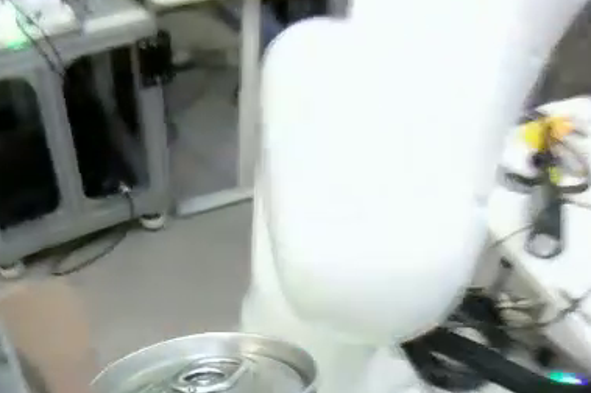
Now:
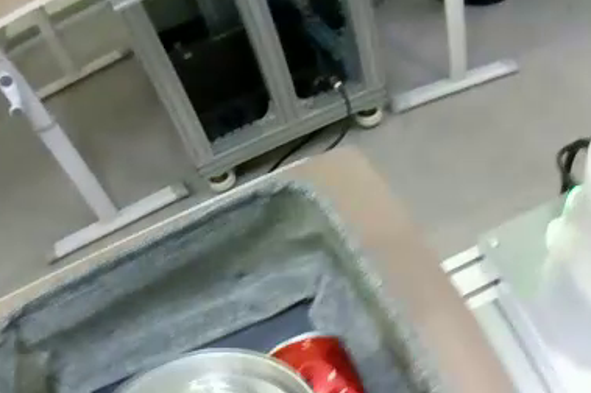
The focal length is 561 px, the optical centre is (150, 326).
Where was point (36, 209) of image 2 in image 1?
out of view
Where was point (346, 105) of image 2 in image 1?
[130, 208]
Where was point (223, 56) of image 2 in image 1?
[22, 153]
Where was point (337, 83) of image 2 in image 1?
[125, 187]
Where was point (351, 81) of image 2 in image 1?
[139, 186]
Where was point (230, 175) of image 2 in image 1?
[18, 264]
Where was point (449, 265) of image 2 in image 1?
hidden
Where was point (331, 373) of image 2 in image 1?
out of view
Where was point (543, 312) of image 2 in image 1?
out of view
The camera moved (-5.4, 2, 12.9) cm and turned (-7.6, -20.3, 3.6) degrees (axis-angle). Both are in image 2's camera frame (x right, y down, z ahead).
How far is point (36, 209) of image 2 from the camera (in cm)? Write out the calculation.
In image 1: out of view, so can't triangulate
Estimated depth ≈ 197.0 cm
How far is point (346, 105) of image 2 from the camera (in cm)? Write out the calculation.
In image 1: (130, 208)
Lens distortion: too large to triangulate
Estimated depth ≈ 146.5 cm
